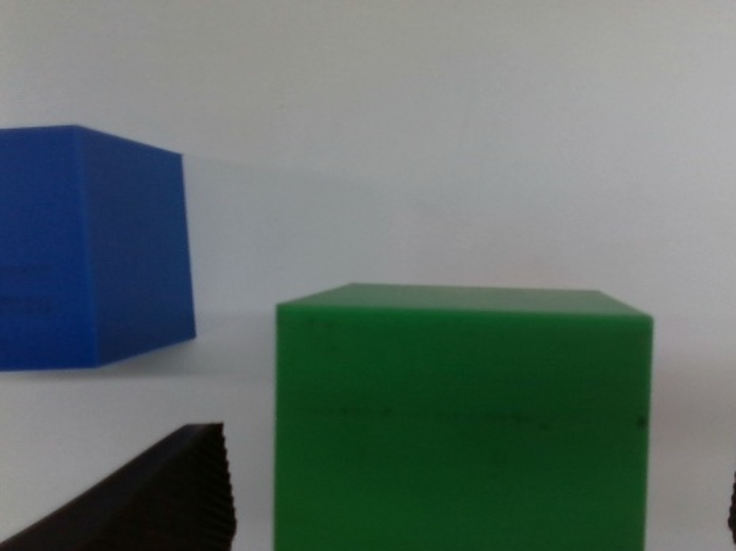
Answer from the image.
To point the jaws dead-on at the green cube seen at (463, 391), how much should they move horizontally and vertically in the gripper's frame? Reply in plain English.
0.2in to the left and 0.8in up, then it's aligned.
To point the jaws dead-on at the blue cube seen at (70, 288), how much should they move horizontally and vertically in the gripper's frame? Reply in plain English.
3.3in to the left and 0.8in up, then it's aligned.
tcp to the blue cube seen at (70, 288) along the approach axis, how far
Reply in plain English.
1.4in.
